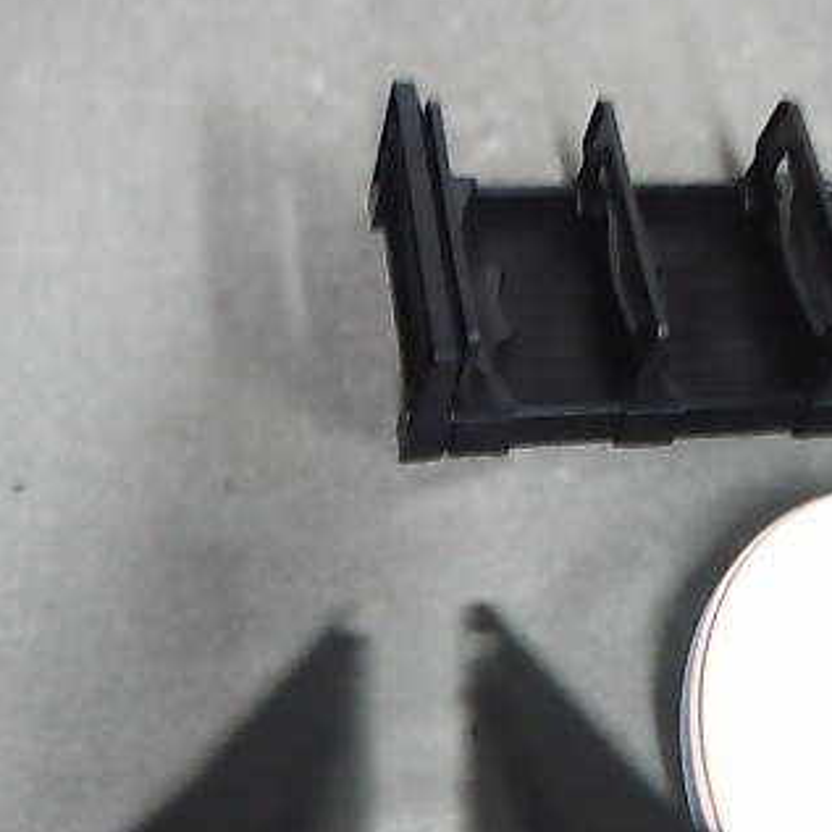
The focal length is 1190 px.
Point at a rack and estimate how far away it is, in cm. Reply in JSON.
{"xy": [602, 305], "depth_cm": 48.2}
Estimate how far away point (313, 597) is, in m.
0.416
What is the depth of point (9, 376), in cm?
44.1
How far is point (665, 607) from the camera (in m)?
0.433
